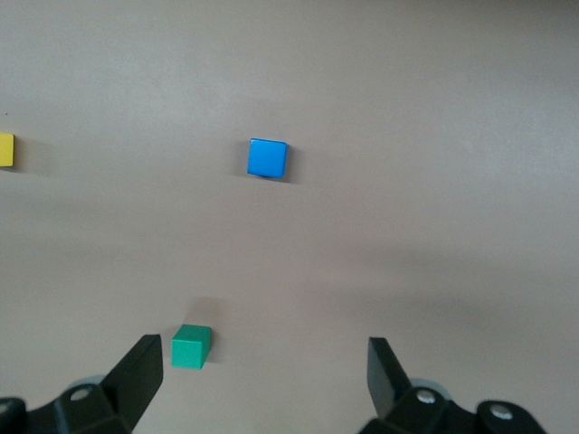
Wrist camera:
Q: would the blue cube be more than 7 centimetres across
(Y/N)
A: N
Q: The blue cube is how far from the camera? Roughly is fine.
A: about 49 centimetres
